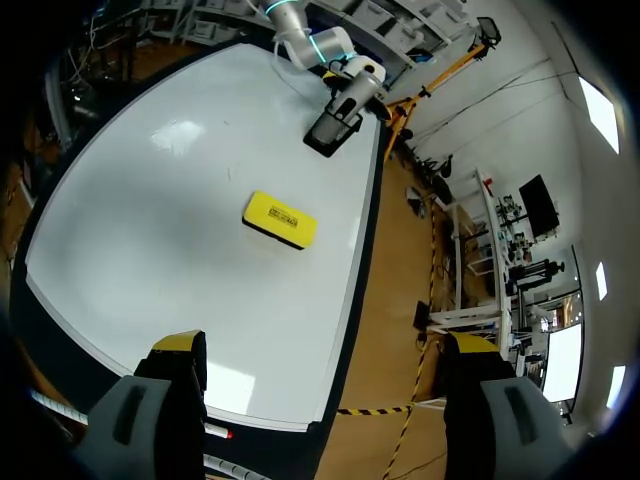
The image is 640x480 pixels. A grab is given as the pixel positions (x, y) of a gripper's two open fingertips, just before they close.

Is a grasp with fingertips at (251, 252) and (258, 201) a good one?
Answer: No

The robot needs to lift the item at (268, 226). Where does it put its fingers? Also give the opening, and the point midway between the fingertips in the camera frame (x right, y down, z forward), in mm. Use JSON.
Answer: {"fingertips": [[263, 247], [284, 200]], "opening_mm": 90, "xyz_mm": [-78, -34, 314]}

